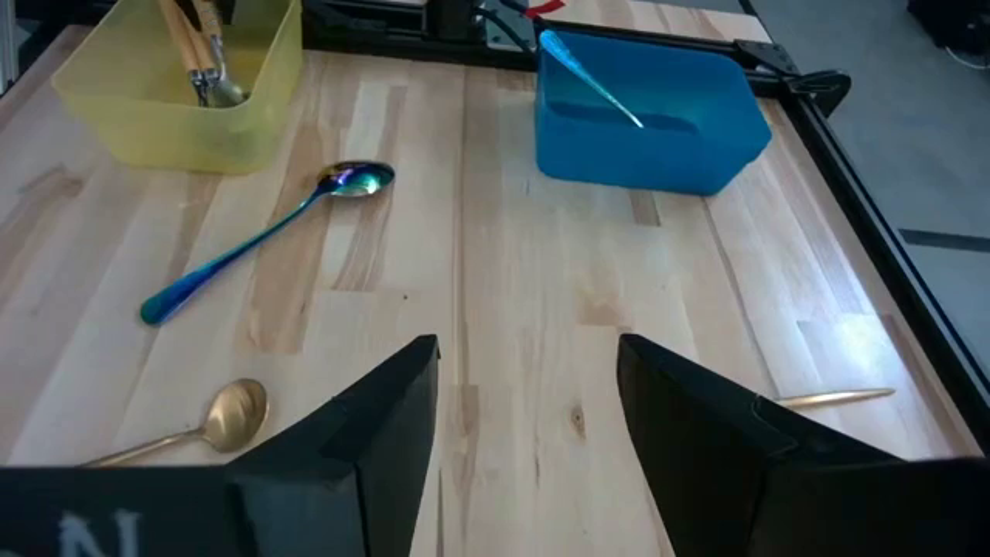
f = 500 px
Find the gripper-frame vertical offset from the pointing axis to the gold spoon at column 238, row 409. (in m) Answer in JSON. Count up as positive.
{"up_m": -0.111}
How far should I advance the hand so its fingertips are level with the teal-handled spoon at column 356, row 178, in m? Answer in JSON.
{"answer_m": 0.287}
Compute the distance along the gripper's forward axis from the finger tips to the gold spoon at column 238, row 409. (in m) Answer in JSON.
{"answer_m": 0.135}
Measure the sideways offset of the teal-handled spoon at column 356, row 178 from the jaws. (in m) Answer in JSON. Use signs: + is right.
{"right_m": -0.114}
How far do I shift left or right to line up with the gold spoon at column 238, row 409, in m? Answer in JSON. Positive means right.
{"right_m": -0.151}
